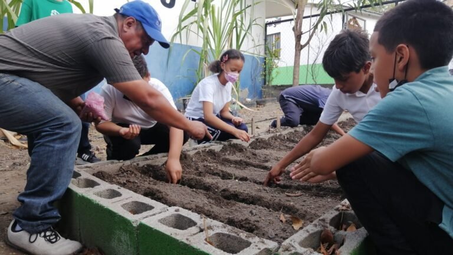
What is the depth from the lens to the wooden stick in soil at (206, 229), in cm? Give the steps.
Edges: (203, 216), (211, 245)
True size parallel to the image plane ≈ 10.3 cm
Size in pixels = √((211 − 203)² + (245 − 216)²) = 30 px
Focal length ≈ 340 px
Distance = focal length × true size / size in pixels = 340 × 10.3 / 30 = 116.7 cm
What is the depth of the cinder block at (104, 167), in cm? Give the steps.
Edges: (76, 167), (124, 164)
True size parallel to the image plane ≈ 29.6 cm
Size in pixels = √((124 − 76)² + (167 − 164)²) = 48 px
Distance = focal length × true size / size in pixels = 340 × 29.6 / 48 = 209.7 cm
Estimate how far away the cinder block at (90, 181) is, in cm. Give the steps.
Edges: (73, 172), (107, 182)
True size parallel to the image plane ≈ 18.1 cm
Size in pixels = √((107 − 73)² + (182 − 172)²) = 35 px
Distance = focal length × true size / size in pixels = 340 × 18.1 / 35 = 175.8 cm
